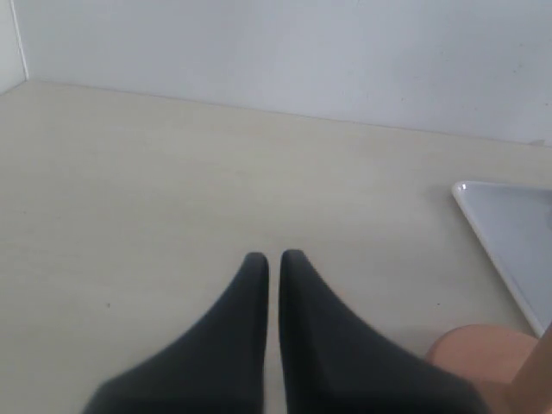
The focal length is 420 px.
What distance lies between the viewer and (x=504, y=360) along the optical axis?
0.950 ft

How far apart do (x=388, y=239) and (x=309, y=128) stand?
268 millimetres

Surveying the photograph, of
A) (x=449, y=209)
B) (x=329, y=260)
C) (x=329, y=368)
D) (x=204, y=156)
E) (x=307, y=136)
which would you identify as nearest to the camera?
(x=329, y=368)

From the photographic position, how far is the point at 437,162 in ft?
1.951

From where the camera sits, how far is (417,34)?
0.600m

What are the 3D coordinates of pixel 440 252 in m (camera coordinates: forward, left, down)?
(0.429, -0.167, 0.065)

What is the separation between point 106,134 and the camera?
572 mm

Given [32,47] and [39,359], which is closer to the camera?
[39,359]

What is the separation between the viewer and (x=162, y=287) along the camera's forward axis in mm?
357

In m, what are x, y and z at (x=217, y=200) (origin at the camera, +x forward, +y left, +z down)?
(0.468, 0.063, 0.014)

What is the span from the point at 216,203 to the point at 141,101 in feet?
0.988

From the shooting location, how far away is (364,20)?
23.54 inches

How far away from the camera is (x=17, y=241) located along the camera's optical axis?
15.27 inches

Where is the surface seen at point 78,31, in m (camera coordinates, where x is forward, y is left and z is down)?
(0.654, 0.300, -0.239)

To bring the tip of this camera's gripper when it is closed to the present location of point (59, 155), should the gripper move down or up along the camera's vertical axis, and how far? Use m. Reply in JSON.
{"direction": "up", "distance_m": 0.071}

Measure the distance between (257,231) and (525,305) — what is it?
0.249 metres

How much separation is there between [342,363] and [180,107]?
2.137 feet

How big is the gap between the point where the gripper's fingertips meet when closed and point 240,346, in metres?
0.052

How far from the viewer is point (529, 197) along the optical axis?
52.8 cm

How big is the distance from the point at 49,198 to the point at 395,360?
45.5 centimetres

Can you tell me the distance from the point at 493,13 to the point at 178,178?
0.470 m

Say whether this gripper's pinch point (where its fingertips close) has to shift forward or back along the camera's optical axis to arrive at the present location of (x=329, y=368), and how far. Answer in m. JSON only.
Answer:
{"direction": "back", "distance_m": 0.059}

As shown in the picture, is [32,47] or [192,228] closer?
[192,228]

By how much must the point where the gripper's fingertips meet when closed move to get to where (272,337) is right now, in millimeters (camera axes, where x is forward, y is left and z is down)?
(210, 3, 84)

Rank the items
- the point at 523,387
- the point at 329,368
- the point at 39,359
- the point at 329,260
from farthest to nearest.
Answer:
the point at 329,260, the point at 39,359, the point at 523,387, the point at 329,368

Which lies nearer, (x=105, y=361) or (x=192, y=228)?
(x=105, y=361)

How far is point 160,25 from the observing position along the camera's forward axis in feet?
2.082
